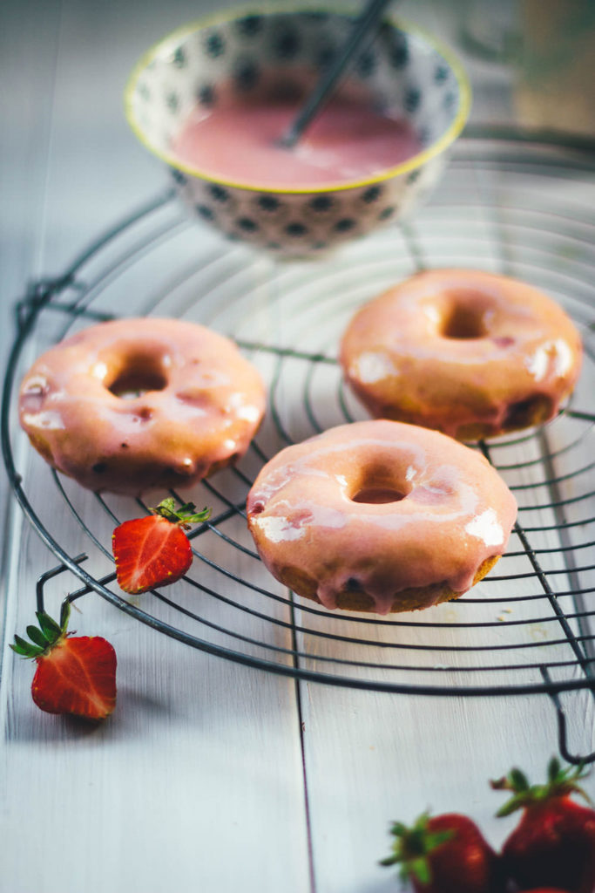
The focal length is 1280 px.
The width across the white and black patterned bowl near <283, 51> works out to 126 millimetres.
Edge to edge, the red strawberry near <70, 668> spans 26 millimetres.
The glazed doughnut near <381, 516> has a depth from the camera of 357 millimetres.
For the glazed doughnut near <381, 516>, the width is 75 millimetres.
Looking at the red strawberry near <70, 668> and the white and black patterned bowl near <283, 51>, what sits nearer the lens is the red strawberry.
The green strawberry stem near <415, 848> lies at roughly 312 millimetres from the camera.
